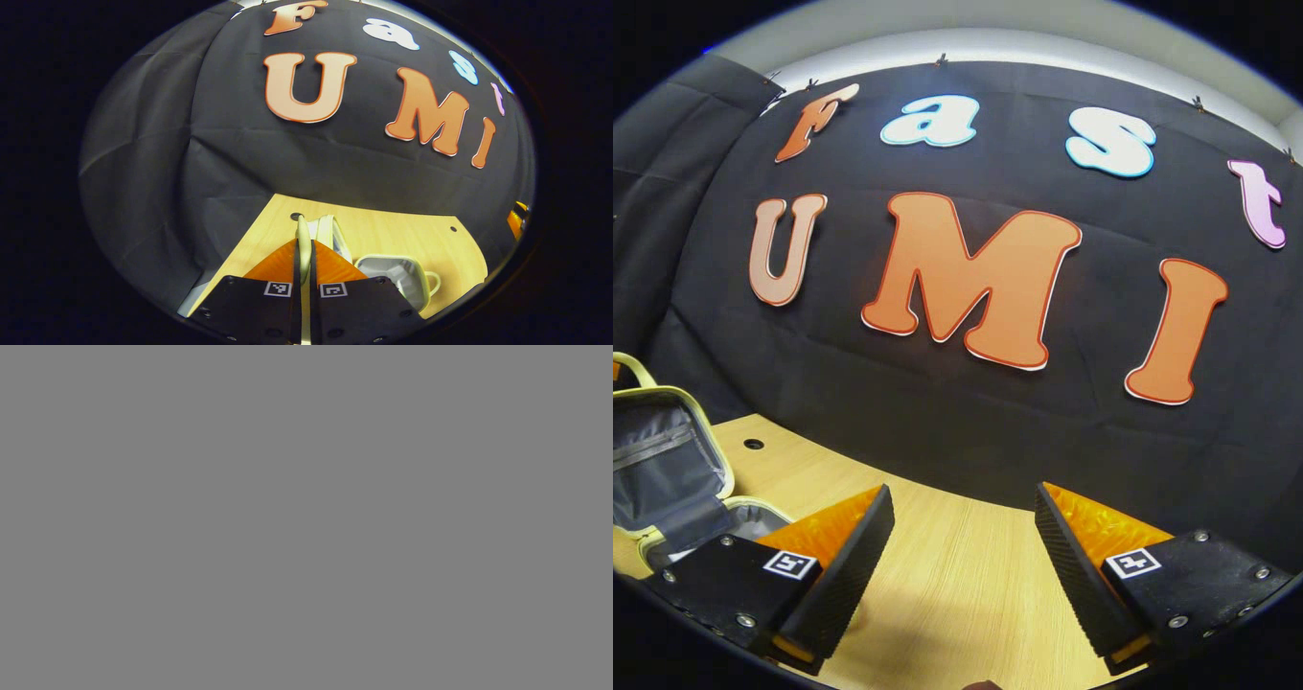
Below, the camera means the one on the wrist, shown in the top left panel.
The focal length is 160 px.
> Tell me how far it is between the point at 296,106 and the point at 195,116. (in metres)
My estimate is 0.482 metres.
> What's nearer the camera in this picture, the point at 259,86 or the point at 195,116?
Should be the point at 259,86.
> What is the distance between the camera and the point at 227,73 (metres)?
I'd estimate 0.421 metres.
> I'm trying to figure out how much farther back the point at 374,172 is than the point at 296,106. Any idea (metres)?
0.095 metres.
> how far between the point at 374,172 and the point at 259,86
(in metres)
Somewhere around 0.580 metres.
